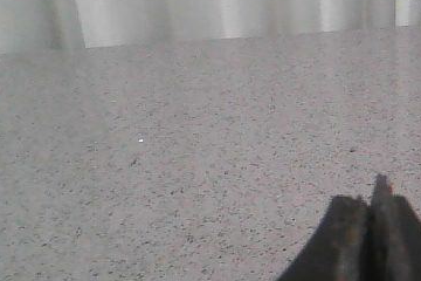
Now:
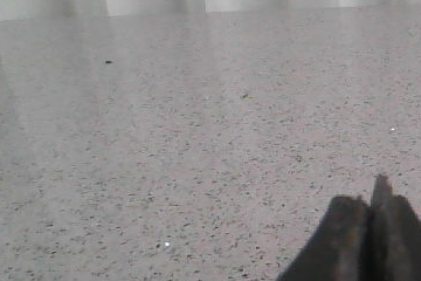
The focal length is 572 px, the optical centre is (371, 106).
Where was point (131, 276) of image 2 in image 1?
out of view
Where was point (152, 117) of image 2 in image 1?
[41, 195]
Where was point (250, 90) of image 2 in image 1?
[140, 154]
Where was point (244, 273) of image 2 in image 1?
out of view
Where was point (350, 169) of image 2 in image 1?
[240, 246]
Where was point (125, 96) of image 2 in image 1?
[9, 168]
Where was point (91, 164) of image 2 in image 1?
out of view
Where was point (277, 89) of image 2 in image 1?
[167, 151]
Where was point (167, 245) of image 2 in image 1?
out of view
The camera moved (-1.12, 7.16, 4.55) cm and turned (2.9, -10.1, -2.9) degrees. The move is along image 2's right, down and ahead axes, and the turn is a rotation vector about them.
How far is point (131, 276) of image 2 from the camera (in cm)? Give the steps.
Match in image 1: out of view, so can't triangulate
Depth by eye ≈ 25.5 cm
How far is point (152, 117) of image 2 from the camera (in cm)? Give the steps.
Match in image 1: (41, 195)
Lens distortion: small
Corrected for the turn = (41, 195) rotated by (-2.9, 10.1, 2.9) degrees = (158, 203)
Disparity in y = 203 - 117 = 86 px
Pixels from centre = 203 - 106 = 97 px
Depth = (focal length * move down - pixels from centre * move ahead) / disparity = (572 * 7.16 - 97 * 4.55) / 86 = (4095.52 - 441.35) / 86 = 3654.17 / 86 = 42.5 cm
